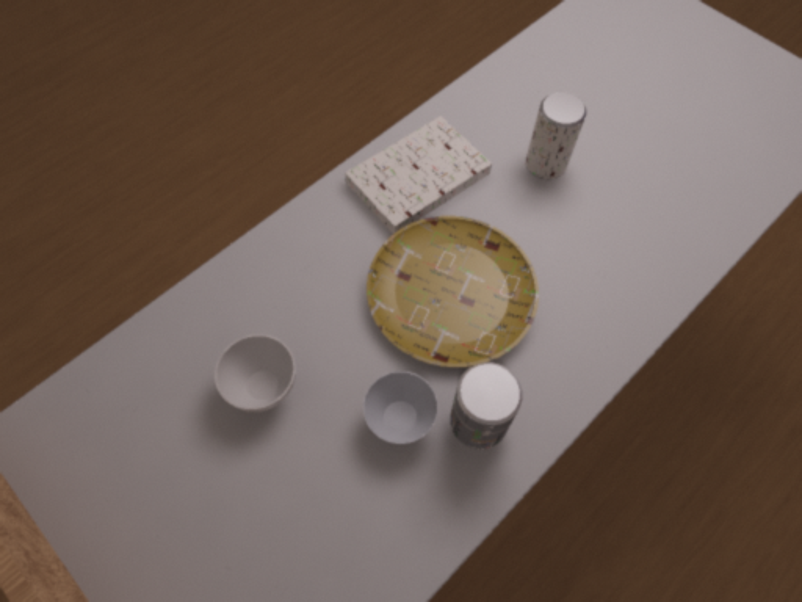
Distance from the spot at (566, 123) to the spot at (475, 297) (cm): 27.2
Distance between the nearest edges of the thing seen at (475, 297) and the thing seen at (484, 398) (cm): 3.2
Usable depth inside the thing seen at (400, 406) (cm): 4.2
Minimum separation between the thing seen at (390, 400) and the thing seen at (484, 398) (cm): 1.7
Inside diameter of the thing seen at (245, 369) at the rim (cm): 9.4
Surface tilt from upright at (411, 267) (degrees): 89
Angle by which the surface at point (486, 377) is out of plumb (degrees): 90
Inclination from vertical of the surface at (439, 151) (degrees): 90
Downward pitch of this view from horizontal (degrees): 62
